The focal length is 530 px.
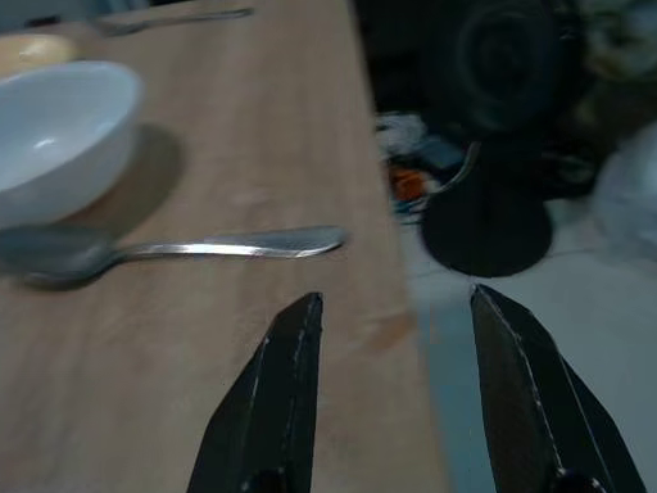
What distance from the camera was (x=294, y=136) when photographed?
372 millimetres

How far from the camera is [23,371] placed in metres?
0.266

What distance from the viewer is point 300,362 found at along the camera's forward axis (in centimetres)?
8.4

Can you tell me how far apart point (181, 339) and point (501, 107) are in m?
0.790

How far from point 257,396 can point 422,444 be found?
14.8cm

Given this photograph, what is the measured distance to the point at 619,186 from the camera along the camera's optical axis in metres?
1.066

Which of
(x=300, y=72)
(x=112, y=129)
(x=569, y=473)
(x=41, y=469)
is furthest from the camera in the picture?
(x=300, y=72)

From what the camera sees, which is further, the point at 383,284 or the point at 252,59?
the point at 252,59

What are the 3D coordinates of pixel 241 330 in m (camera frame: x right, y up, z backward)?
(-0.042, -0.041, -0.259)

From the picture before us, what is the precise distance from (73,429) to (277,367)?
0.198 metres

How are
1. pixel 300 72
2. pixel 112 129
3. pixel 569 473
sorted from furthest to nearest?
1. pixel 300 72
2. pixel 112 129
3. pixel 569 473

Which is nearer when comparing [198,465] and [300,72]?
[198,465]

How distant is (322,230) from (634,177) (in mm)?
963

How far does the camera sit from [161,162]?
0.375 metres

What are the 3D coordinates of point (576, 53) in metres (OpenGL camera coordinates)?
(0.429, 0.334, -0.881)

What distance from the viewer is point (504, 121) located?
89.7 cm

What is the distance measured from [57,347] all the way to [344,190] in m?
0.177

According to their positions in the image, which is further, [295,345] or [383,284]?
[383,284]

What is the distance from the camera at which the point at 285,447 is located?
7.1 centimetres

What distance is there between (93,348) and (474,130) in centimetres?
79.5

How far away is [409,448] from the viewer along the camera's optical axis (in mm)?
205

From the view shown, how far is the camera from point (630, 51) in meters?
0.975

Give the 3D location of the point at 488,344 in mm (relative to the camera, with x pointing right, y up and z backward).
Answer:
(28, -17, -92)
